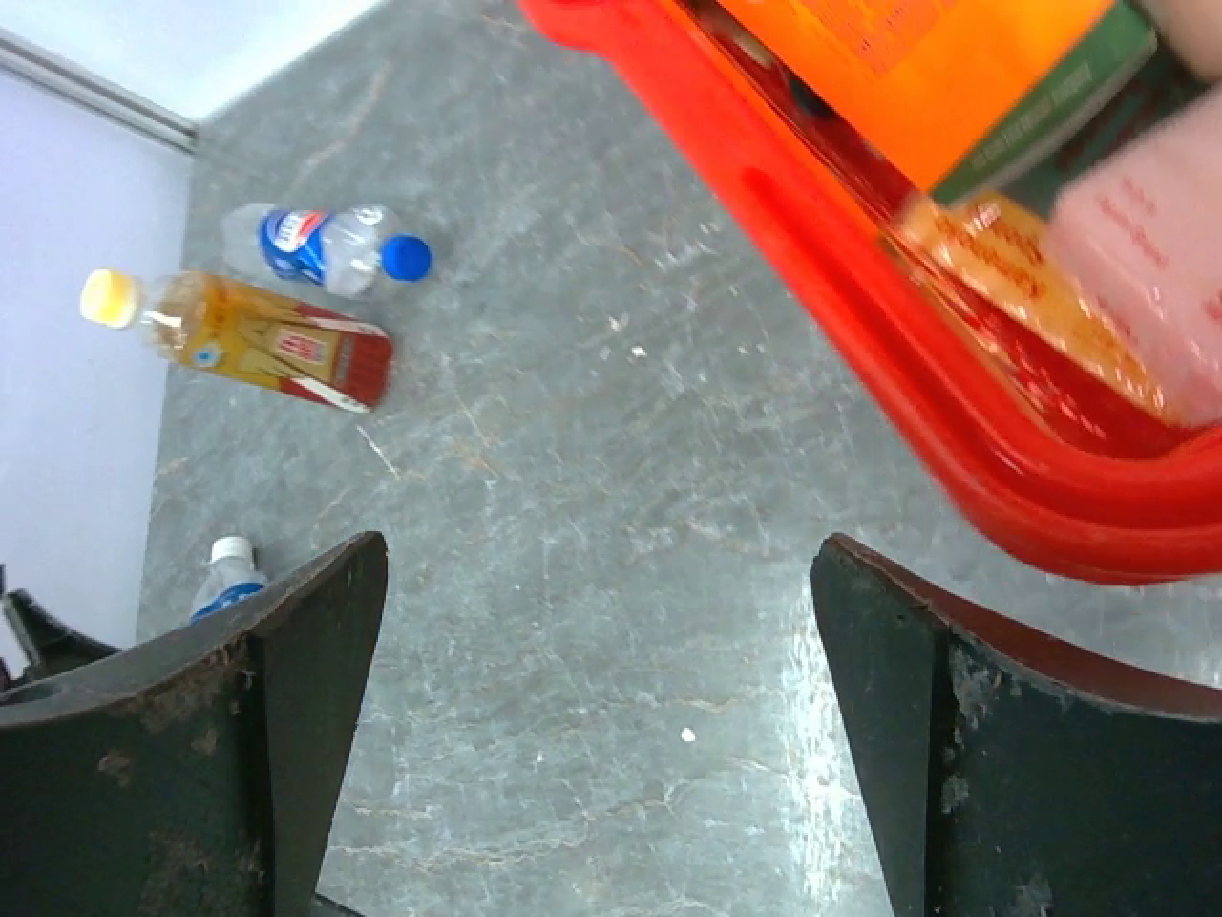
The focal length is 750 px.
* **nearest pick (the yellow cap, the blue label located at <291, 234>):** yellow cap
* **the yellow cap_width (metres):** 0.03
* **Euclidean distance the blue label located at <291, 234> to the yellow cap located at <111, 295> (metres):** 0.16
